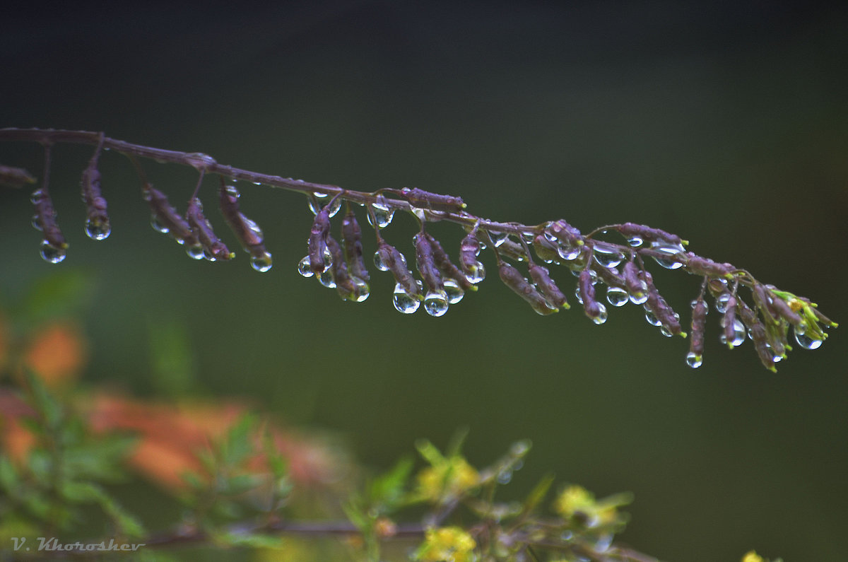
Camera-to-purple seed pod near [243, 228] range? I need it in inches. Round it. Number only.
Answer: 5
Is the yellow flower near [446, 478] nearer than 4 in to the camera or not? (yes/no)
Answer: No
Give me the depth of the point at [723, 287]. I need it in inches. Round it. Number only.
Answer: 5
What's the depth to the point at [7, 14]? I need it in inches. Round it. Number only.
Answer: 9
